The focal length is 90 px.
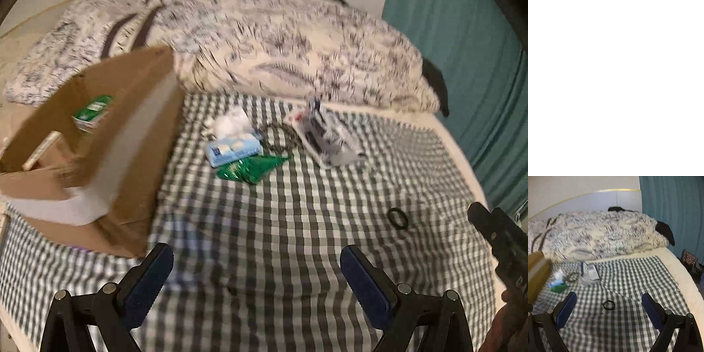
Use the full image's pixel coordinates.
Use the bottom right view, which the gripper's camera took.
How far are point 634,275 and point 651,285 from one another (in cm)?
8.6

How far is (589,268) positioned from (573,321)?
0.230m

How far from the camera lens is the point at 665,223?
0.658 metres

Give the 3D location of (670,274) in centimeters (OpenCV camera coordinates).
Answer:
(21.7, 4.1, 30.8)

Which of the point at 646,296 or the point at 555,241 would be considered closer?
the point at 646,296

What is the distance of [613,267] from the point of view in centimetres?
40.3

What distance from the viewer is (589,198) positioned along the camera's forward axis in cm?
92.3

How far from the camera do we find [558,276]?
1.182 ft

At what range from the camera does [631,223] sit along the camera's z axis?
0.560 metres

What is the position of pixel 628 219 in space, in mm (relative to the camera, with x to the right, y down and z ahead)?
(94, -318, 581)

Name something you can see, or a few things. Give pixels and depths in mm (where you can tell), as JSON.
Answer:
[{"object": "black ring", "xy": [608, 304]}, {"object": "patterned duvet", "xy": [595, 236], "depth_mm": 495}, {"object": "dark cord", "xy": [572, 277]}, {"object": "clear plastic bag", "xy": [590, 274]}, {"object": "teal curtain", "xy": [681, 215]}, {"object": "blue tissue pack", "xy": [556, 282], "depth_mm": 308}]

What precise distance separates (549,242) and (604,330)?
617 millimetres

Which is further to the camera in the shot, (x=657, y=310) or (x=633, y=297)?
(x=633, y=297)

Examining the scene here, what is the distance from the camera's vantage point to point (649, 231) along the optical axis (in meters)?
0.570

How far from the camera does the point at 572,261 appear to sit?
1.553 ft

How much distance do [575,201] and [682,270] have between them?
1397 millimetres

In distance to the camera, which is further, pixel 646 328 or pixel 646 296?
pixel 646 328

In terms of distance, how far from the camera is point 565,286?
0.316m
